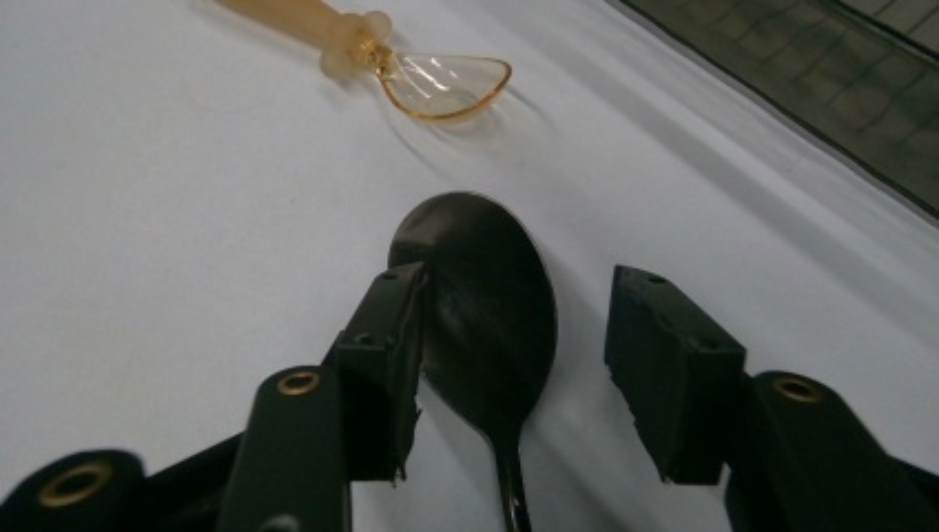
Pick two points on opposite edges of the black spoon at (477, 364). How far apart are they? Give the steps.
Physical span ≈ 2.6 cm
Opposite edges: (428, 380), (555, 341)
Apparent span = √((555 − 428)² + (380 − 341)²) = 133 px
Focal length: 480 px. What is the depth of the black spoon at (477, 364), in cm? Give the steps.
Distance = focal length × physical span ÷ apparent span = 480 × 2.6 ÷ 133 = 9.4 cm
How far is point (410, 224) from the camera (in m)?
0.11
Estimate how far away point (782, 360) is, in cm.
10.7
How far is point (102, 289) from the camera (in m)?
0.12
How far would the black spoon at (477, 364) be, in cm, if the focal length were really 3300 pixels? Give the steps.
Distance = focal length × physical span ÷ apparent span = 3300 × 2.6 ÷ 133 = 64.5 cm
